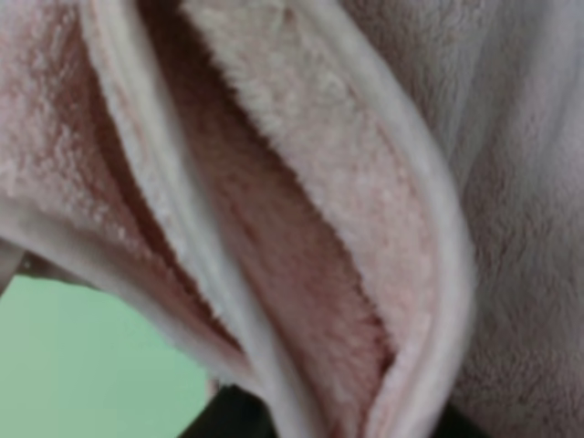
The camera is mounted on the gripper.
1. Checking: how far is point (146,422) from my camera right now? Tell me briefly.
233 mm.
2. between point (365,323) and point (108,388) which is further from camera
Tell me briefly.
Point (108,388) is further.
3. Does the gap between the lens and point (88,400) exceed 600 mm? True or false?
false
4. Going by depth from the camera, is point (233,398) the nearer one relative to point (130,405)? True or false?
true
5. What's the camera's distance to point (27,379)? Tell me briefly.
Roughly 252 mm from the viewpoint.
